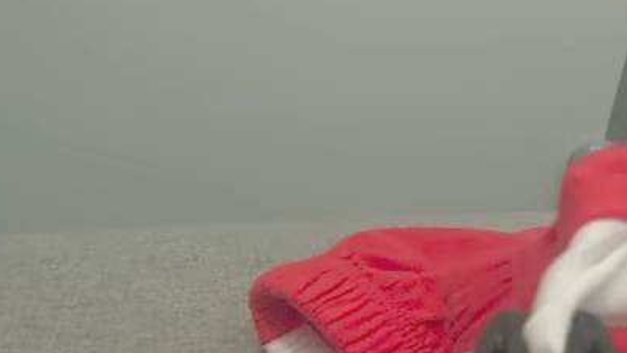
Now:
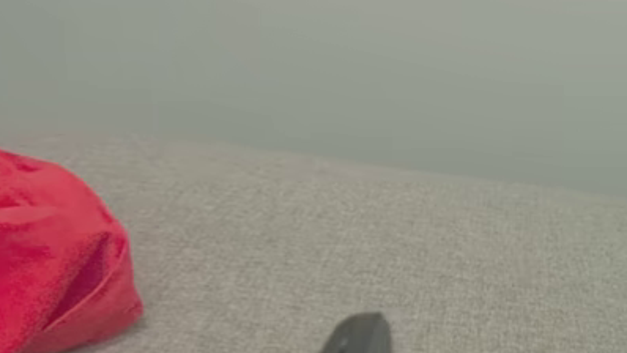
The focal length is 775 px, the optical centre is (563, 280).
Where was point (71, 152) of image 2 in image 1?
out of view
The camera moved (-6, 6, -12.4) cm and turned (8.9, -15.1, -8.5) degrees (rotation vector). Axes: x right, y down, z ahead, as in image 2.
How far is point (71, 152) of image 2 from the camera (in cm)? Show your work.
Same point in image 1: out of view, so can't triangulate
Depth ≈ 33.2 cm
